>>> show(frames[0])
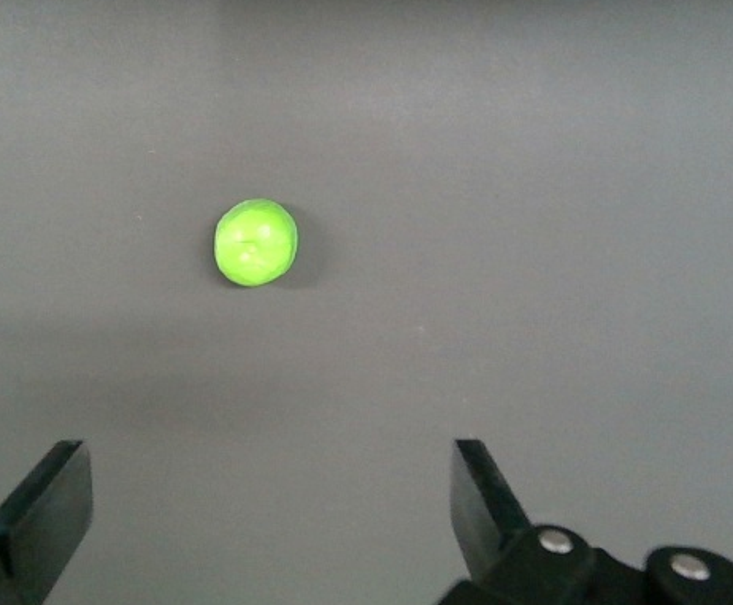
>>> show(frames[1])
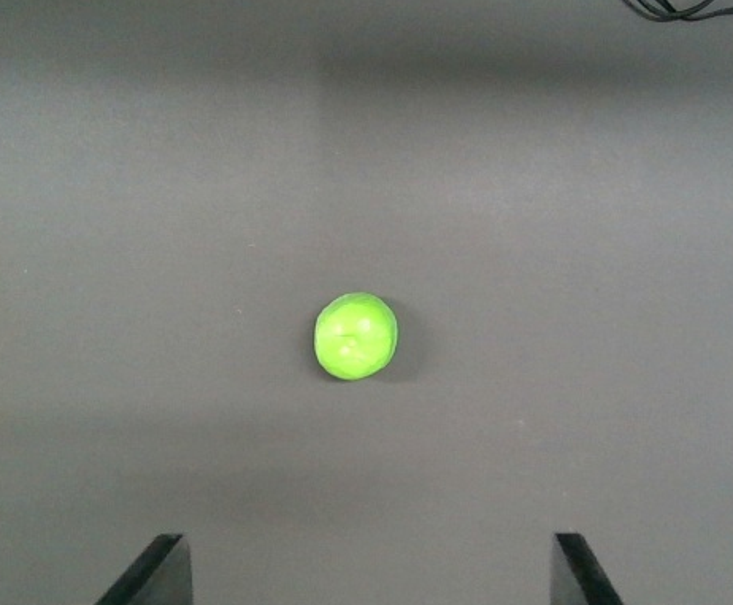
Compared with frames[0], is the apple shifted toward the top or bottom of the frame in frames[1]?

bottom

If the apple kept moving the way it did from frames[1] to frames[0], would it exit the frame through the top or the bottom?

the top

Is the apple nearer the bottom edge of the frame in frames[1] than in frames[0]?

yes

